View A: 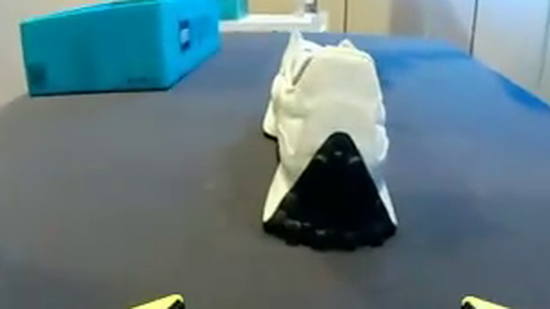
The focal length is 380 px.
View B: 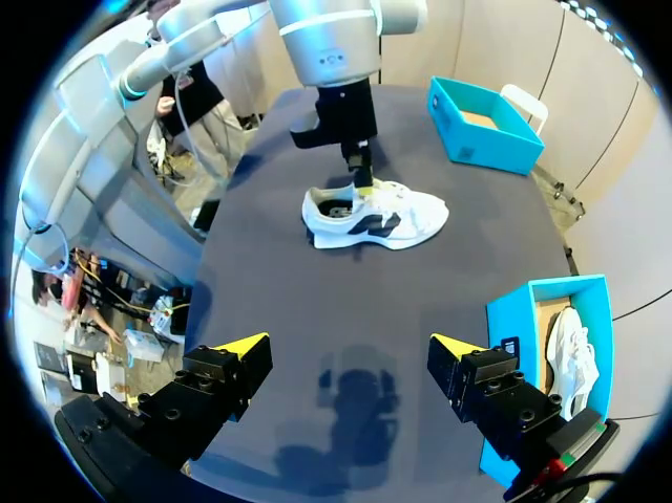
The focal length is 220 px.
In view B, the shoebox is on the right.
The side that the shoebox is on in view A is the left.
